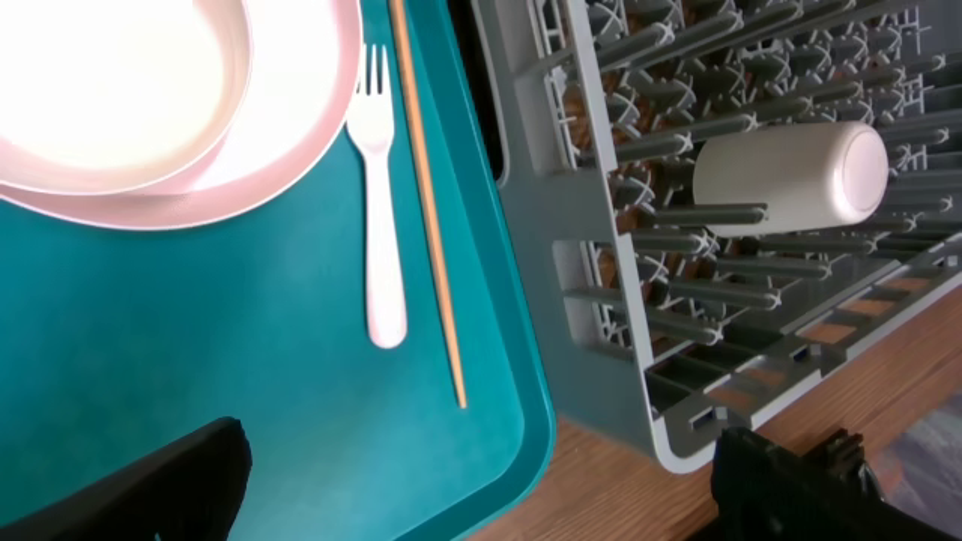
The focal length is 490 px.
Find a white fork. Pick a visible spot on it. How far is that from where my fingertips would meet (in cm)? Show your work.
Where the fingertips would meet: pixel (477, 444), depth ≈ 9.5 cm
White fork: pixel (372, 110), depth ≈ 25.7 cm
Forward = object depth - fingertip depth = 25.7 - 9.5 = 16.2 cm
Right of the fingertips ≈ -5.7 cm
Down from the fingertips ≈ -11.9 cm
Distance = √(forward² + right² + down²) = √(16.2² + (-5.7)² + (-11.9)²) = 20.9 cm
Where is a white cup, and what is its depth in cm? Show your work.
Pixel: (803, 167)
Edges: (785, 127), (795, 230)
Apparent span = √((795 - 785)² + (230 - 127)²) = 103 px
Physical span ≈ 6.2 cm
Depth = focal length · physical span / apparent span = 490 · 6.2 / 103 = 29.5 cm
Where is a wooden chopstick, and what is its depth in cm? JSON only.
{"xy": [426, 187], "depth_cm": 27.6}
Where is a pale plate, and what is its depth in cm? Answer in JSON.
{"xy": [305, 30], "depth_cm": 24.1}
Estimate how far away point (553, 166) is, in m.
0.248
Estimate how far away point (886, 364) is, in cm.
52.7
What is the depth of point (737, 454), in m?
0.087
